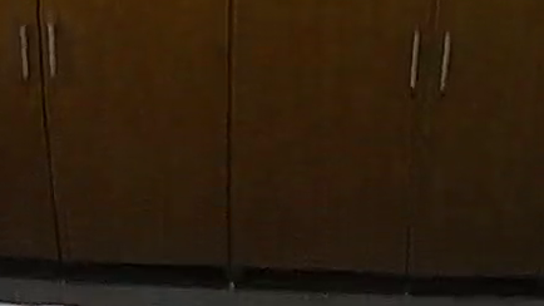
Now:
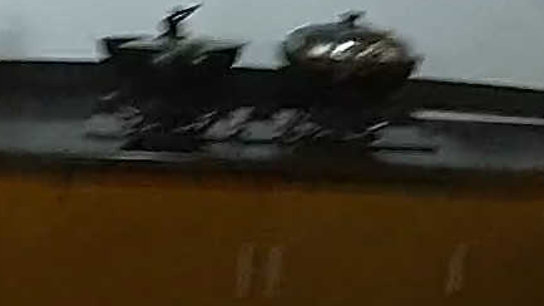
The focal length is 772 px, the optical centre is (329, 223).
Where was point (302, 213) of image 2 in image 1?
[474, 3]
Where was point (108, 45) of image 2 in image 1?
out of view
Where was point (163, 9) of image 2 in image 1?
out of view
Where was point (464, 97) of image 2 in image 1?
out of view
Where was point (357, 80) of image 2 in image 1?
out of view
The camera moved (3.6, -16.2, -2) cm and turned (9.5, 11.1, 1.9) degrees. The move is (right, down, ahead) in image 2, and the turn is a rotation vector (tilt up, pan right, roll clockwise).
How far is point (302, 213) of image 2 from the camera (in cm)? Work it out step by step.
Match in image 1: (474, 3)
Lens distortion: too large to triangulate
Estimated depth ≈ 149.7 cm
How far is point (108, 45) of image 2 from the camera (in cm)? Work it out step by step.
Match in image 1: out of view, so can't triangulate
Estimated depth ≈ 155.9 cm
